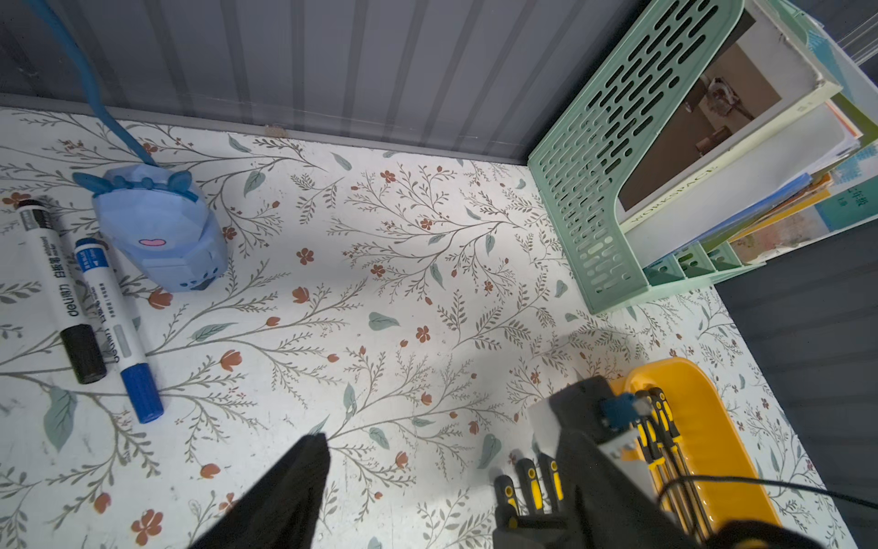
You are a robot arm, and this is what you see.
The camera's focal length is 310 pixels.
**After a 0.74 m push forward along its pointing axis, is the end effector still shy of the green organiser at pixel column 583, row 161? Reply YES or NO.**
NO

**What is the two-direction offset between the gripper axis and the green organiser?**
right 0.192 m, up 0.029 m

